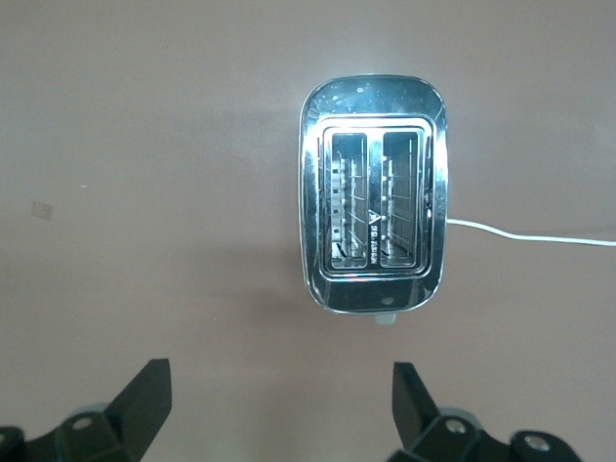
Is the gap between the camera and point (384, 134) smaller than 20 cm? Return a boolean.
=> False
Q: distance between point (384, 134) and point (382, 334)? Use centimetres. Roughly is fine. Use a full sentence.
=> From point (384, 134) to point (382, 334) it is 35 cm.
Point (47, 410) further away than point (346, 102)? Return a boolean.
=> True
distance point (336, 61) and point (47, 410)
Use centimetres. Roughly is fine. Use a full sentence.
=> The direct distance between point (336, 61) and point (47, 410) works out to 71 cm.
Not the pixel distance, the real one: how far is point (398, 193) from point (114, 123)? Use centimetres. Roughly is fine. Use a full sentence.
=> The straight-line distance between point (398, 193) and point (114, 123) is 42 cm.
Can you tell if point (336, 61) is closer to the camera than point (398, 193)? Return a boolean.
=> False
